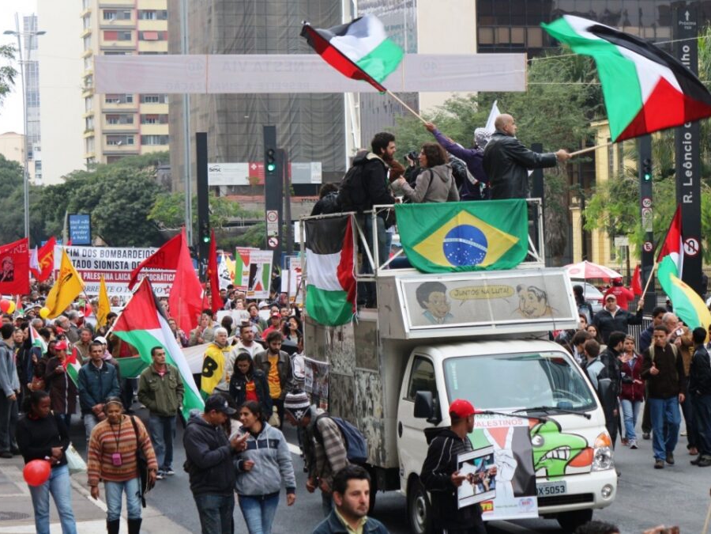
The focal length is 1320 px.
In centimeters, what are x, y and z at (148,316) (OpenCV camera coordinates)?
(-250, 60, 1586)

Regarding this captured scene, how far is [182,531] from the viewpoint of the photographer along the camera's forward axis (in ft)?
42.8

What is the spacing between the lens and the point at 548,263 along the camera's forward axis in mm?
72369

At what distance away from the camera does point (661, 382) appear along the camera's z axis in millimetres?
16213

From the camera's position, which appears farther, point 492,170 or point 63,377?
point 63,377

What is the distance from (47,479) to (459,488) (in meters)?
4.00

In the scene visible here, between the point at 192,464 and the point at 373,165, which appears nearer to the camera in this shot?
the point at 192,464

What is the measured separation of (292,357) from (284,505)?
11.6 ft

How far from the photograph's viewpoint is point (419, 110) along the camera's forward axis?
78296 millimetres

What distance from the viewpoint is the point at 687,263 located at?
27.7m

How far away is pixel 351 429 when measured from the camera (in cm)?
1123

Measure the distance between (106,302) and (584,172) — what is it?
54.3 meters

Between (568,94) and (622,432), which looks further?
(568,94)

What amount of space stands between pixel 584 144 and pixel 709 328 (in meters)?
50.9

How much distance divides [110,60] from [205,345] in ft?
16.9

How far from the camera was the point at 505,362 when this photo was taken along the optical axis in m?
12.2

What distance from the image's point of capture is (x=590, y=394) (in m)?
12.2

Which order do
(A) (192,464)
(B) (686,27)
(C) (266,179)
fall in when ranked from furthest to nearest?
(C) (266,179) > (B) (686,27) > (A) (192,464)

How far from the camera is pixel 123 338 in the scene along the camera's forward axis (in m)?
15.9

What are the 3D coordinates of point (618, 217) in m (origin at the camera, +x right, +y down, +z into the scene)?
(11.46, -2.17, 57.56)

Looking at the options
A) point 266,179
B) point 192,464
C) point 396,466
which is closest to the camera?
point 192,464

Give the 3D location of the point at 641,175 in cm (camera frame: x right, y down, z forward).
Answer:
(783, -251, 3618)

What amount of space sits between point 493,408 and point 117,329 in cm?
586
